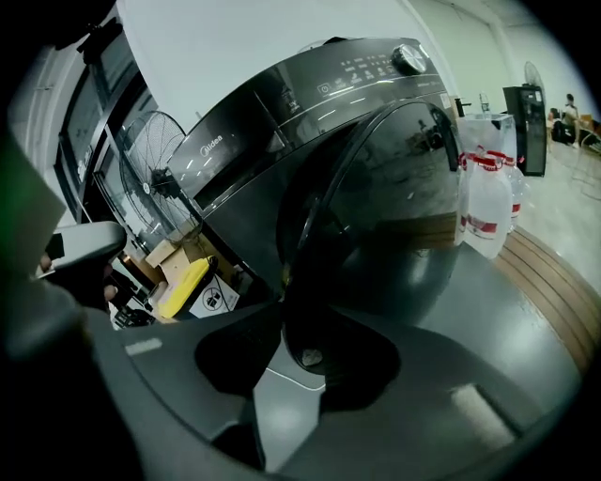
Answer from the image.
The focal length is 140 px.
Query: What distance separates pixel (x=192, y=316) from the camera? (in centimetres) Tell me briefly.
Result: Around 50.1 cm.
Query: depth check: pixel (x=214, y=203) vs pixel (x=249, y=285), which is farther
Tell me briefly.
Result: I'd go with pixel (x=249, y=285).
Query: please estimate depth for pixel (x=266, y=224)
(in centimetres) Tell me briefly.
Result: 24.2 cm or so.
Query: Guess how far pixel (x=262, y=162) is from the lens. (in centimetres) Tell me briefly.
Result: That's 19.3 cm.
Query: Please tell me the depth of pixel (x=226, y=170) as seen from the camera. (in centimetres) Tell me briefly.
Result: 19.7 cm or so.
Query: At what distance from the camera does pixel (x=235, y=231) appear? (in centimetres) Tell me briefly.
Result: Maybe 25.0 cm.
